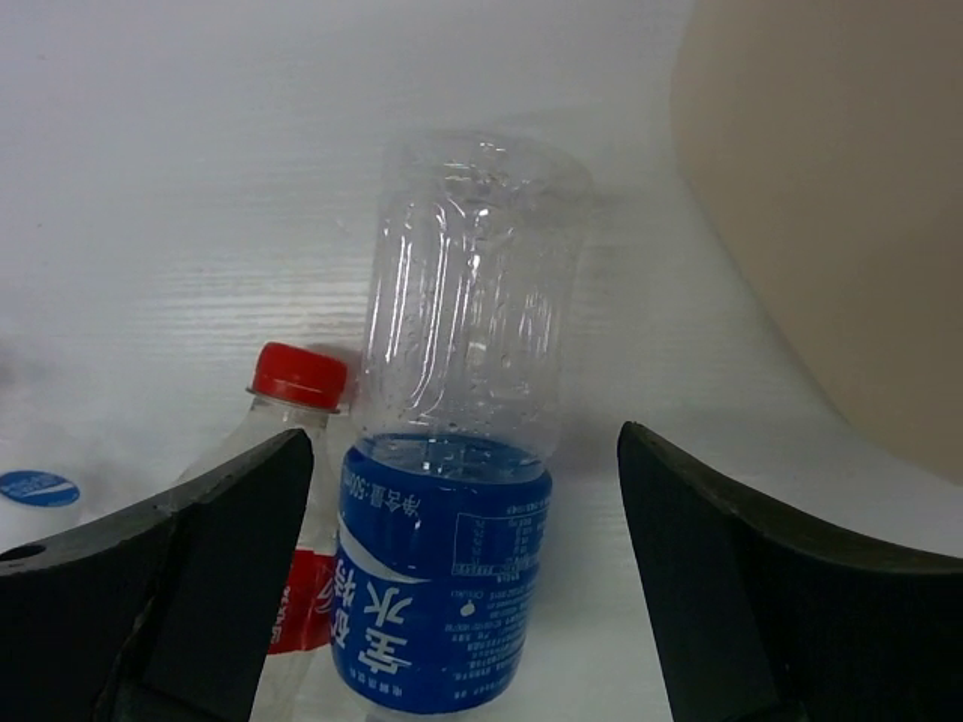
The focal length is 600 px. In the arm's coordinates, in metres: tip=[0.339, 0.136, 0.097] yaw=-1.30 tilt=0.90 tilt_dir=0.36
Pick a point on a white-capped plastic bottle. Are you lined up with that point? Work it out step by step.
White-capped plastic bottle: at (446, 482)
Where the gripper would land if it went straight down: (493, 422)
Error right in the image ≈ -0.008 m
Error up in the image ≈ -0.012 m
Image right, in the arm's axes = (cos(yaw), sin(yaw)) = (cos(-1.30), sin(-1.30)) = (0.267, -0.964)
Image up, in the arm's axes = (-sin(yaw), cos(yaw)) = (0.964, 0.267)
Move = error right × image right + error up × image up = -0.008 × (0.267, -0.964) + (-0.012) × (0.964, 0.267) = (-0.014, 0.005) m
New position = tip + move = (0.339, 0.136) + (-0.014, 0.005) = (0.325, 0.141) m
Distance to move = √((-0.014)² + 0.005²) = 0.015 m
Lined up (within 0.02 m)? 0.015 < 0.02, so yes
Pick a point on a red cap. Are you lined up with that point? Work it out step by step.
Red cap: at (292, 375)
Where the gripper would land if it went straight down: (493, 422)
Error right in the image ≈ -0.065 m
Error up in the image ≈ 0.018 m
Image right, in the arm's axes = (cos(yaw), sin(yaw)) = (cos(-1.30), sin(-1.30)) = (0.267, -0.964)
Image up, in the arm's axes = (-sin(yaw), cos(yaw)) = (0.964, 0.267)
Move = error right × image right + error up × image up = -0.065 × (0.267, -0.964) + 0.018 × (0.964, 0.267) = (0.000, 0.067) m
New position = tip + move = (0.339, 0.136) + (0.000, 0.067) = (0.339, 0.203) m
Distance to move = √(0.000² + 0.067²) = 0.067 m
Lined up (within 0.02 m)? 0.067 ≥ 0.02, so no
